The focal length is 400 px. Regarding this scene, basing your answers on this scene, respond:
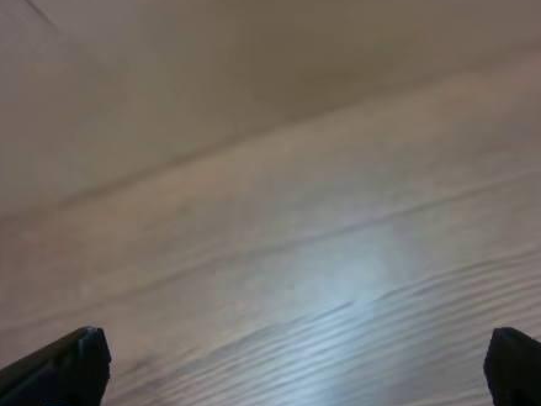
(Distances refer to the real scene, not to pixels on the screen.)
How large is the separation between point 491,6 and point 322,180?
27.6 cm

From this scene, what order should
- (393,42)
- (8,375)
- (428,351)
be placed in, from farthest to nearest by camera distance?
(393,42), (428,351), (8,375)

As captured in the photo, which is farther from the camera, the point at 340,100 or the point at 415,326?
the point at 340,100

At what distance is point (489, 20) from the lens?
45.7cm

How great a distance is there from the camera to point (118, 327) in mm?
513

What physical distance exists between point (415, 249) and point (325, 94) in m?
0.23

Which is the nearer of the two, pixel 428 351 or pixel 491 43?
pixel 428 351

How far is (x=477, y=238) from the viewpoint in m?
0.44

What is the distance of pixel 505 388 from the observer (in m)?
0.08

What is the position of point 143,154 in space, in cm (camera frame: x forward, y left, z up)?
(55.2, 17.1, 6.5)

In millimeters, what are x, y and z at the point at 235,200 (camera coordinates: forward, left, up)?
(529, 44, 3)

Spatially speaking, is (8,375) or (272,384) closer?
(8,375)

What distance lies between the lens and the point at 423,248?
45.2 centimetres

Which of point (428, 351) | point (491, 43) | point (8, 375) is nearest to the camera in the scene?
point (8, 375)

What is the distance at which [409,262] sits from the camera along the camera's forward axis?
1.479 ft

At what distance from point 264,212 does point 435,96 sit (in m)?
0.27

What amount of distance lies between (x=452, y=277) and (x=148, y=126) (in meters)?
0.40

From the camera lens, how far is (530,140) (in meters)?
0.46

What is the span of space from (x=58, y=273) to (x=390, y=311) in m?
0.44

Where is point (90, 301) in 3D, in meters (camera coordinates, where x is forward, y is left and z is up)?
(0.534, 0.235, -0.129)

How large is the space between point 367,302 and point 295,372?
0.11 m

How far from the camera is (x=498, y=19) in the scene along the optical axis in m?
0.46

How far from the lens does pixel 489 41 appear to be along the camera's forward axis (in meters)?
0.49
